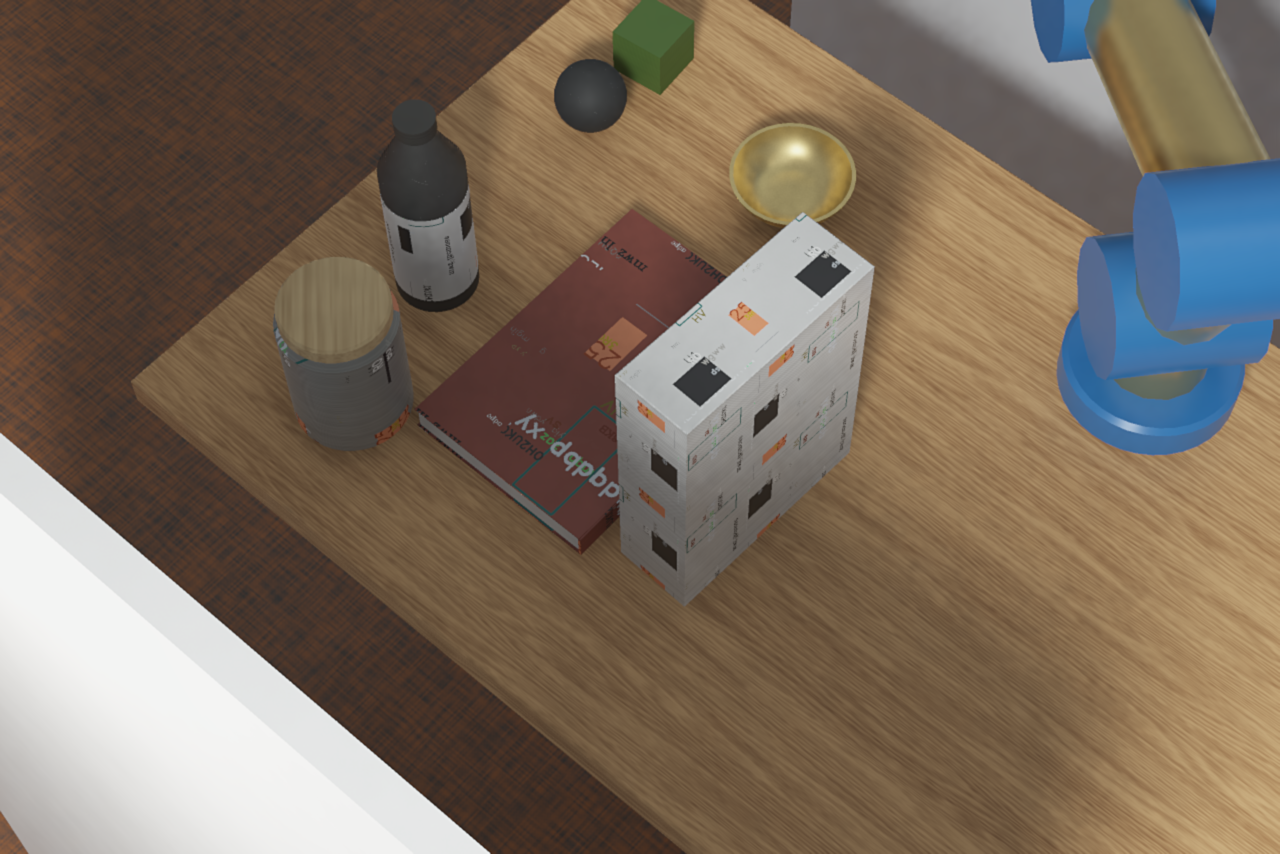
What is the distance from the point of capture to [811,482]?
1670 mm

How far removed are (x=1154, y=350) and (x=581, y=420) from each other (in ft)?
1.318

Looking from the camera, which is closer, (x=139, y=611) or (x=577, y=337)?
(x=139, y=611)

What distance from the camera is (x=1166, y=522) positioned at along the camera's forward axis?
166.1cm

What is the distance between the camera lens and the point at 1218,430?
5.551ft

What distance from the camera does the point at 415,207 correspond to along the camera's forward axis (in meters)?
1.644

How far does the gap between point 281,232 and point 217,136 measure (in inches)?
6.18

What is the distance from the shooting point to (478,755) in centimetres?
228.4

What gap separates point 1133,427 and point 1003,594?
15.3cm

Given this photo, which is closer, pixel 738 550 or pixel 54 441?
pixel 738 550

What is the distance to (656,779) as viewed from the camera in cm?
156.7

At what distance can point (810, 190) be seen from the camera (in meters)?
1.806

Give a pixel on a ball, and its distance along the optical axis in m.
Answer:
(590, 95), 1.796 m

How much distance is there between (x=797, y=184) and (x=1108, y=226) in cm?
47.8

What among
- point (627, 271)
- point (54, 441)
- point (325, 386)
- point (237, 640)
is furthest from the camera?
point (54, 441)

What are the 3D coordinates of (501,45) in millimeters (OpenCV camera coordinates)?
(-160, -442, 2734)

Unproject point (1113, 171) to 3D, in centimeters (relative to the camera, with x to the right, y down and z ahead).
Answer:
(42.4, -22.9, 211.1)

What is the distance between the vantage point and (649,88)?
6.108 ft

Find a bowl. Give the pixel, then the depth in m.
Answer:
[792,174], 1.814 m
